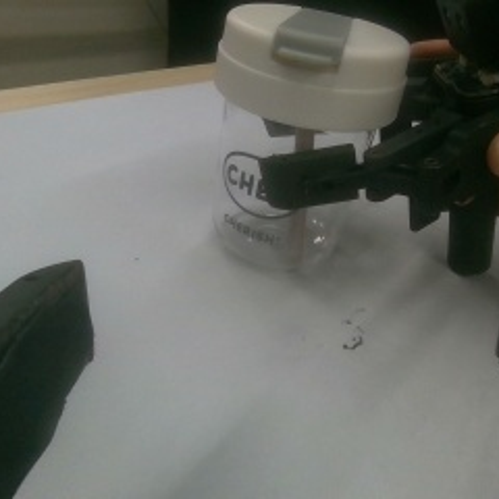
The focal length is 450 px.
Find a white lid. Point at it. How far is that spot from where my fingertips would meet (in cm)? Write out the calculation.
Where the fingertips would meet: at (288, 279), depth: about 11.4 cm
White lid: at (331, 88), depth: about 16.6 cm
Forward = object depth - fingertip depth = 16.6 - 11.4 = 5.2 cm
Right of the fingertips: about 2.1 cm
Down from the fingertips: about -6.7 cm
Distance = sqrt(forward^2 + right^2 + down^2) = sqrt(5.2^2 + 2.1^2 + (-6.7)^2) = 8.7 cm
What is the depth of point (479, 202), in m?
0.221
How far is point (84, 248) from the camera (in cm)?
23.5
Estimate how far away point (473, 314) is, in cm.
23.8
